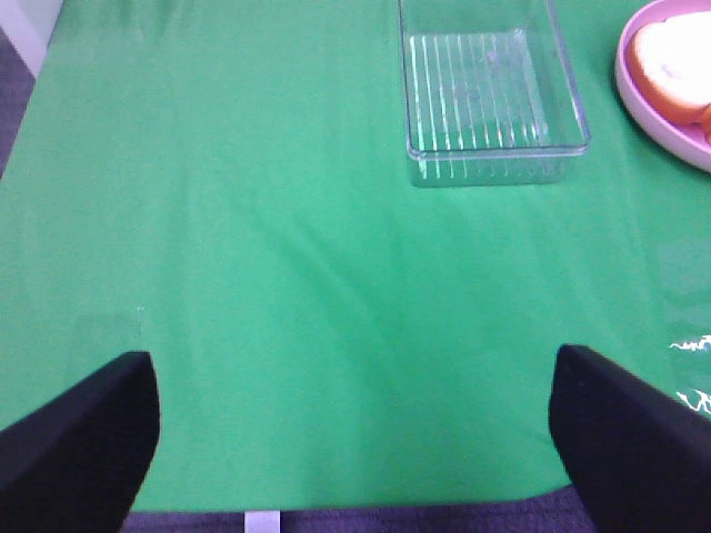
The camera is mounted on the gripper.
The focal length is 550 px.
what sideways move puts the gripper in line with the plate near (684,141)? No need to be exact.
right: 0.26 metres
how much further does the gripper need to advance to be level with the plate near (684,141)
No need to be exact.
about 0.32 metres
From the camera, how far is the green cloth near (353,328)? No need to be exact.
about 0.39 metres
